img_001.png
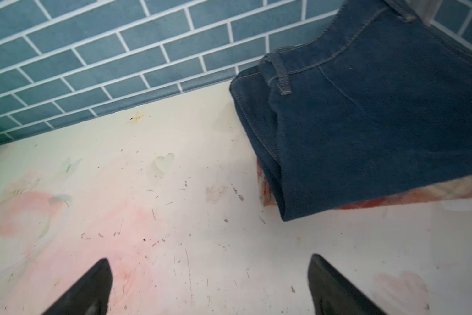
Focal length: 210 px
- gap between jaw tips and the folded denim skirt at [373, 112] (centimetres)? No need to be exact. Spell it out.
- Twenty-one centimetres
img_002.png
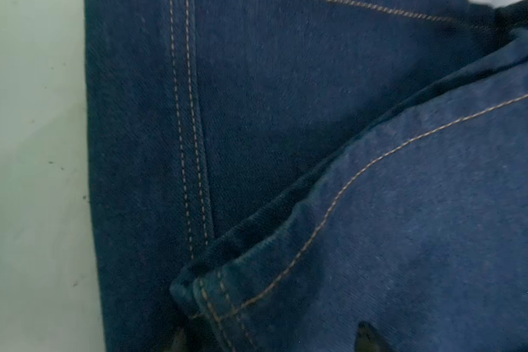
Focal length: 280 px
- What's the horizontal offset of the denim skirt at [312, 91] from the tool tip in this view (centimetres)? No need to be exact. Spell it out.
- Two centimetres right
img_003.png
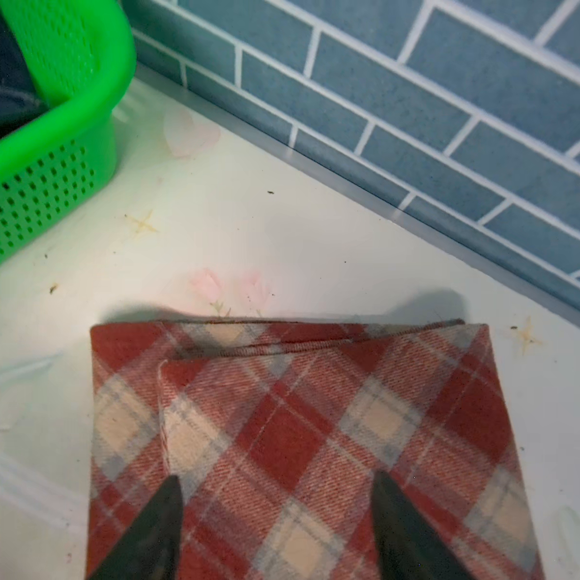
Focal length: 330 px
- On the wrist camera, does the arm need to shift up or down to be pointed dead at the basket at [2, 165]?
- Up
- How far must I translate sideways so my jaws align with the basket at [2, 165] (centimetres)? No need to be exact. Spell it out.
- Thirteen centimetres left
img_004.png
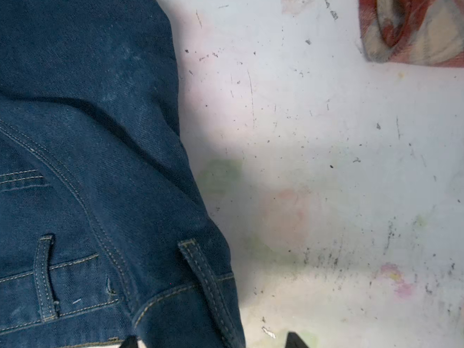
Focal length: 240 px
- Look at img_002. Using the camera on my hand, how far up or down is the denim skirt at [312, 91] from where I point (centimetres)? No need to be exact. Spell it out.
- Six centimetres up
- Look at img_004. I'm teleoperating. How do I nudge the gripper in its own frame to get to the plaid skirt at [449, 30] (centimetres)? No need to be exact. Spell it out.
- Seventeen centimetres right, twelve centimetres up, fourteen centimetres forward
